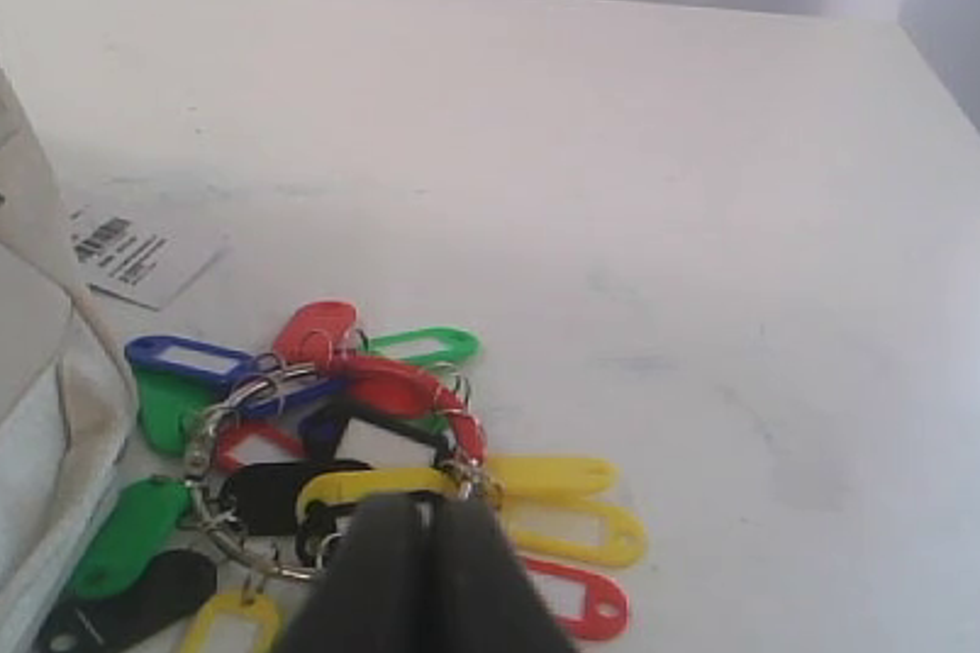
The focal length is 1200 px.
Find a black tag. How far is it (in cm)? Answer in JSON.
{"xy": [84, 637], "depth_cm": 31.1}
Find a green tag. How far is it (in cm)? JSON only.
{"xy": [149, 505], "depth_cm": 34.6}
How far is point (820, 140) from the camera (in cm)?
58.0
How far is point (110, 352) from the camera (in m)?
0.376
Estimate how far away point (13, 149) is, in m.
0.381
